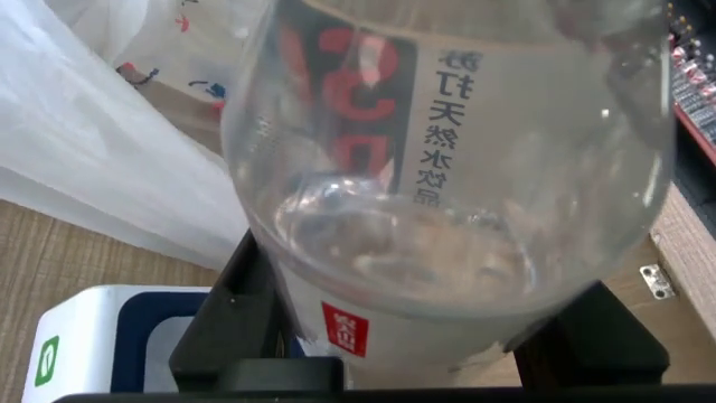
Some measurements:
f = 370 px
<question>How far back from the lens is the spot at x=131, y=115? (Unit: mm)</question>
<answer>About 145 millimeters</answer>
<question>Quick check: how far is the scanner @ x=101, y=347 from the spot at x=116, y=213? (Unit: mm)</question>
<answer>About 72 millimeters</answer>
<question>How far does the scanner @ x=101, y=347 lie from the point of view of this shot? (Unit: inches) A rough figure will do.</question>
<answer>About 6 inches</answer>
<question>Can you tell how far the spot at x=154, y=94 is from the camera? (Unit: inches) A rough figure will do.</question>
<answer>About 10 inches</answer>
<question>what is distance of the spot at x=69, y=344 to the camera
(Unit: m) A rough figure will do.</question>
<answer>About 0.15 meters</answer>
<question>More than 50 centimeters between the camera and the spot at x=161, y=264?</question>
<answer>Nope</answer>
